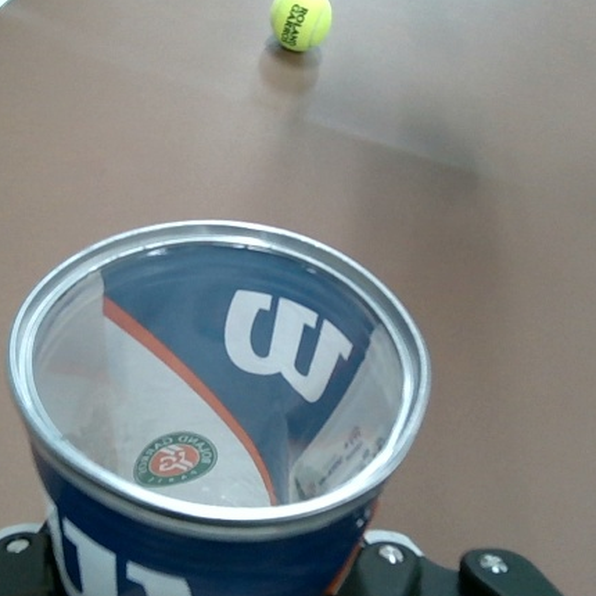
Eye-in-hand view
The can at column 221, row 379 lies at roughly 15 cm from the camera.
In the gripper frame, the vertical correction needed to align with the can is 4 cm up.
